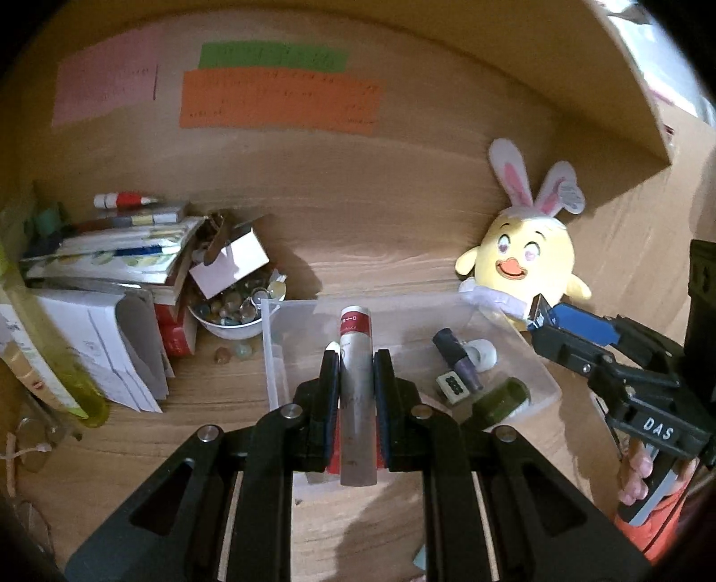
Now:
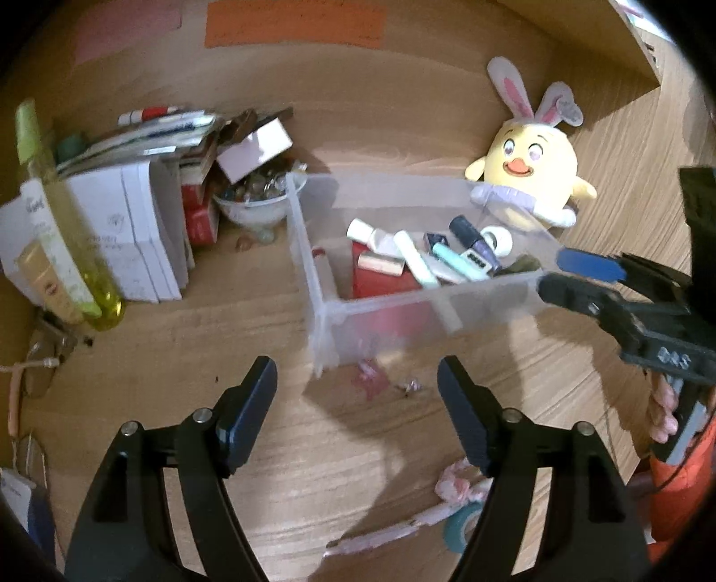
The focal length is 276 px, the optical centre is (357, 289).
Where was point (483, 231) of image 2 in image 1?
[468, 345]
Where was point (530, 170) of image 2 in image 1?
[524, 272]
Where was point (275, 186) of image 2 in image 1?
[252, 302]
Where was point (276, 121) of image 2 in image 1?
[252, 233]
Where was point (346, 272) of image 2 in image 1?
hidden
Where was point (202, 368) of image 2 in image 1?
hidden
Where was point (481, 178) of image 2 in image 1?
[472, 273]
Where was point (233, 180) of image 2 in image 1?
[208, 296]
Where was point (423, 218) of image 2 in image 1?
[405, 332]
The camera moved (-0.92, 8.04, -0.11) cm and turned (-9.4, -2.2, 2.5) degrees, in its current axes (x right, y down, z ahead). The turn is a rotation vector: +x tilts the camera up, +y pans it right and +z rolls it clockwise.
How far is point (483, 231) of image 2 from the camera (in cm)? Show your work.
Same point in image 1: (468, 345)
Lens distortion: too large to triangulate
Depth ≈ 30.2 cm
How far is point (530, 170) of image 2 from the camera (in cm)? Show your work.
Same point in image 1: (524, 272)
Lens distortion: too large to triangulate
Depth ≈ 29.7 cm
